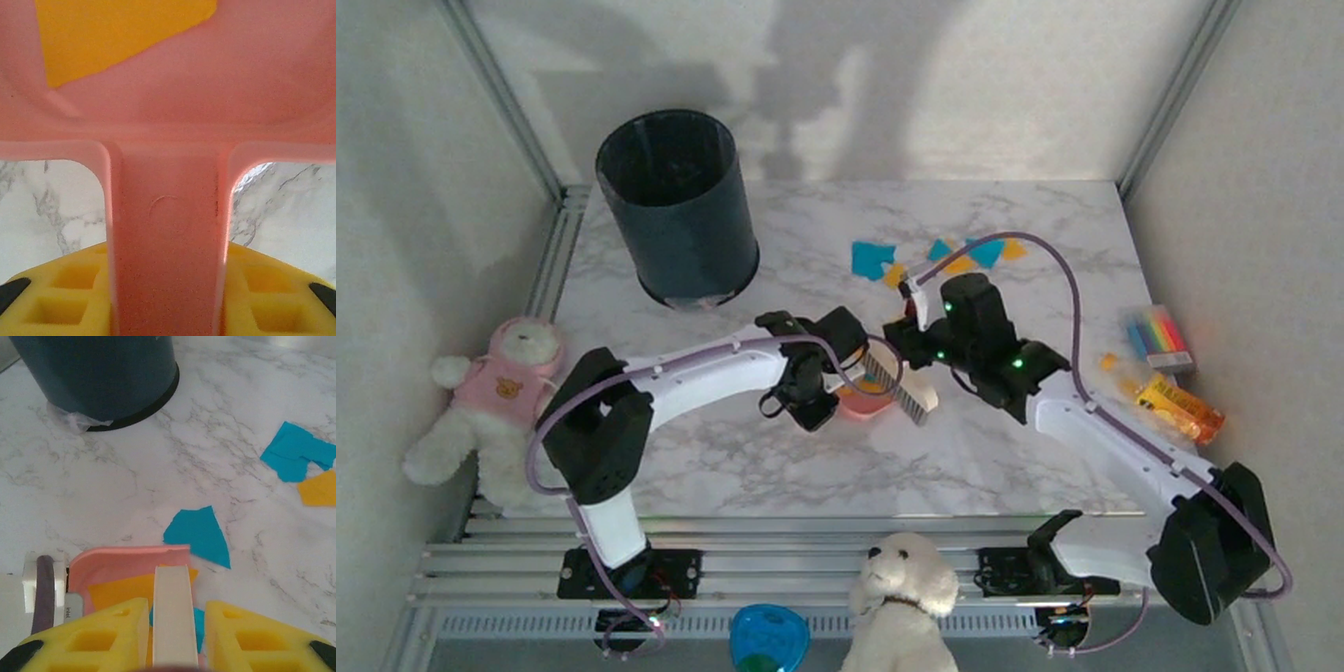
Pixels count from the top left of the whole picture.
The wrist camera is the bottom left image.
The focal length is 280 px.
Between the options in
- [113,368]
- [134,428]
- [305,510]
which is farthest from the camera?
[134,428]

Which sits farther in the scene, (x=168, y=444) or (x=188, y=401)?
(x=188, y=401)

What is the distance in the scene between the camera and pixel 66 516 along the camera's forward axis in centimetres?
36.0

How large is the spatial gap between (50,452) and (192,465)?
222 millimetres

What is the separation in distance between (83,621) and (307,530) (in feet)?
0.944

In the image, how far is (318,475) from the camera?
1.093 ft

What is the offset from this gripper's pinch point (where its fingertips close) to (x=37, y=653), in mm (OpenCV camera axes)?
(-31, -5, -34)

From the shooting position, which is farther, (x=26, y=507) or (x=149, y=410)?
(x=149, y=410)

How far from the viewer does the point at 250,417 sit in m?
0.401

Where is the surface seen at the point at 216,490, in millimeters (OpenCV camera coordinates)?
(60, -17, 345)

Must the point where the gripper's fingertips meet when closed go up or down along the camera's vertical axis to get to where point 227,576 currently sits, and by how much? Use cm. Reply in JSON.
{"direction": "down", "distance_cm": 4.0}

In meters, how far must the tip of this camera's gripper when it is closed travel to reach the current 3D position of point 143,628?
0.016

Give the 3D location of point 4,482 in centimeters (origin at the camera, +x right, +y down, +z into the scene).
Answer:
(-24.0, -3.1, 40.8)

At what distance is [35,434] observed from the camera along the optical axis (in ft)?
1.487

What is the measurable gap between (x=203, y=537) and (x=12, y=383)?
494 millimetres

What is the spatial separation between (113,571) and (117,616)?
0.232 meters

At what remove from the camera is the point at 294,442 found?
36.2 cm

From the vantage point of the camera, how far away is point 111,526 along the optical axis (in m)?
0.342

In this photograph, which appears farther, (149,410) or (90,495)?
(149,410)

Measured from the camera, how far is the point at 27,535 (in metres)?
0.354

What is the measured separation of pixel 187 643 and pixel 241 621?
0.067 feet

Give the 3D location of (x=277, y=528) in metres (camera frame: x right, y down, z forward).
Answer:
(0.123, 0.027, 0.306)

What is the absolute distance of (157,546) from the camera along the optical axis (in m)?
0.304

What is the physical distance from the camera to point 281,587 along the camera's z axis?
10.76 inches

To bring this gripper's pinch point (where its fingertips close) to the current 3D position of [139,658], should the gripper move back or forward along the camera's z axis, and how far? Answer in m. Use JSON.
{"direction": "back", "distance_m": 0.019}

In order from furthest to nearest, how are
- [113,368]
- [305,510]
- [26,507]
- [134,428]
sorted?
[134,428] > [26,507] > [113,368] > [305,510]

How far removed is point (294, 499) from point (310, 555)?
69 mm
